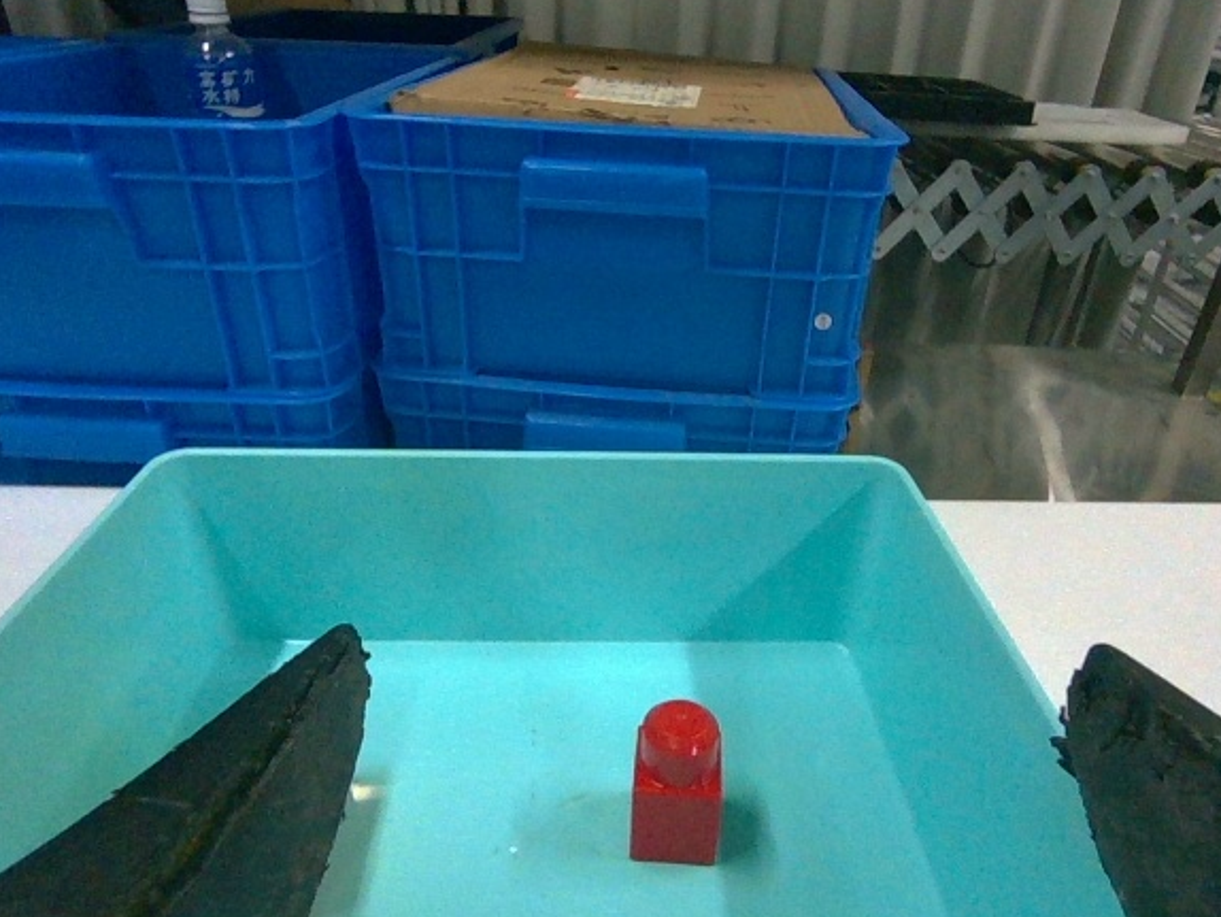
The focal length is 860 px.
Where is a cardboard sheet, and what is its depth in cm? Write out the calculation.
Location: (639, 94)
Opposite edges: (438, 77), (833, 98)
Apparent size = √((833 - 438)² + (98 - 77)²) = 396 px
True size ≈ 29.4 cm
Distance from the camera = focal length · true size / apparent size = 860 · 29.4 / 396 = 63.8 cm
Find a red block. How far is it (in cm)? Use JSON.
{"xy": [677, 786], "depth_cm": 28.4}
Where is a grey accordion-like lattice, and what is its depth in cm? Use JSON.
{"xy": [1030, 213], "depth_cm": 122.6}
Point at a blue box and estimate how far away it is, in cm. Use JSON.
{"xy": [517, 535], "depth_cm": 37.7}
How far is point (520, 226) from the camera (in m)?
0.491
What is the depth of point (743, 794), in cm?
32.9
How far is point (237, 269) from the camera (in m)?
0.473
